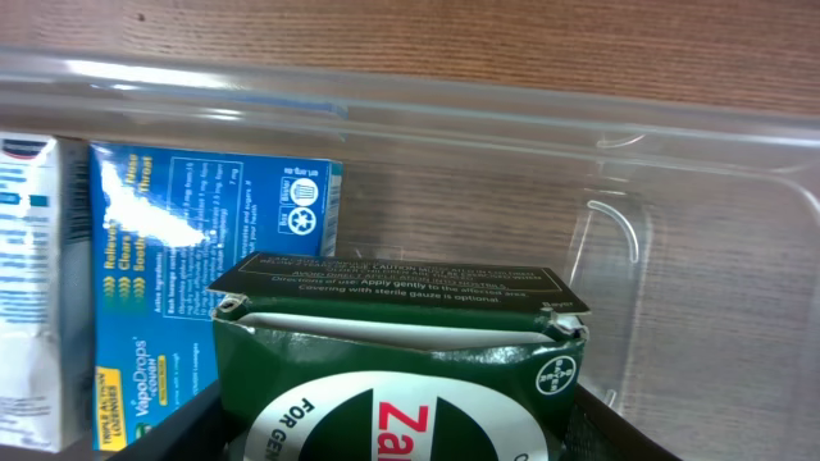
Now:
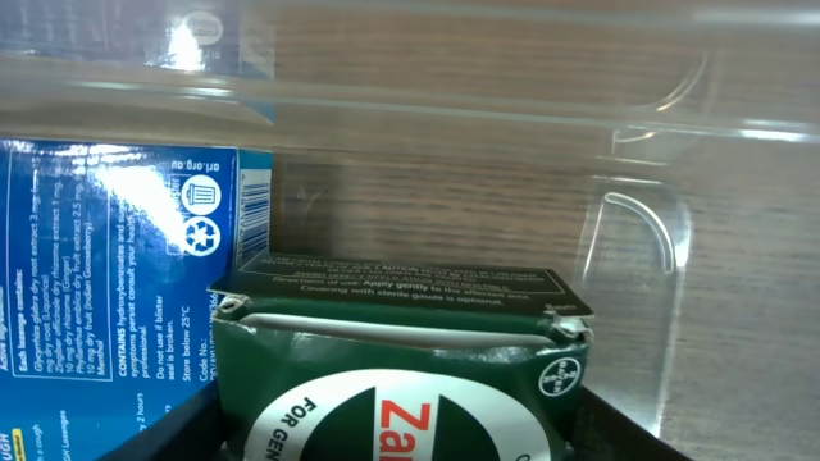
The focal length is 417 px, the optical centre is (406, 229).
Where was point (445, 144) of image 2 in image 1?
[469, 161]
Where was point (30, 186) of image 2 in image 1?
[184, 182]
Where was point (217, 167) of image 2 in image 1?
[316, 173]
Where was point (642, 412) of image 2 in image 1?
[613, 371]
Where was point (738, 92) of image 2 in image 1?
[687, 129]
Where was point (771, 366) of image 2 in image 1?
[712, 336]
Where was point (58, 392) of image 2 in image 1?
[193, 330]
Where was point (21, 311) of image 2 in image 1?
[173, 270]
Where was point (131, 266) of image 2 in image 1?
[252, 241]
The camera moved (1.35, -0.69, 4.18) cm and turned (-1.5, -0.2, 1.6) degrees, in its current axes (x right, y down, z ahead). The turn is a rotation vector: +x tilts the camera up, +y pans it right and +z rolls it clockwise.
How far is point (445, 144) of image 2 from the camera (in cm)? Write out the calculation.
In image 1: (469, 161)
Lens distortion: small
Corrected for the turn = (469, 161) rotated by (1.5, 0.2, -1.6) degrees = (469, 148)
Parallax in x = 469 - 445 = 24 px
Pixels from centre = 469 - 406 = 63 px
Depth = (focal length · move right - pixels from centre · move ahead) / parallax = (417 · 1.35 - 63 · 4.18) / 24 = (562.95 - 263.34) / 24 = 299.61 / 24 = 12.5 cm
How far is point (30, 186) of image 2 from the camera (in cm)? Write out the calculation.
In image 1: (184, 182)
Lens distortion: small
Corrected for the turn = (184, 182) rotated by (1.5, 0.2, -1.6) degrees = (184, 177)
Parallax in x = 184 - 30 = 154 px
Pixels from centre = 184 - 406 = -222 px
Depth = (focal length · move right - pixels from centre · move ahead) / parallax = (417 · 1.35 - (-222) · 4.18) / 154 = (562.95 - (-927.96)) / 154 = 1490.91 / 154 = 9.7 cm
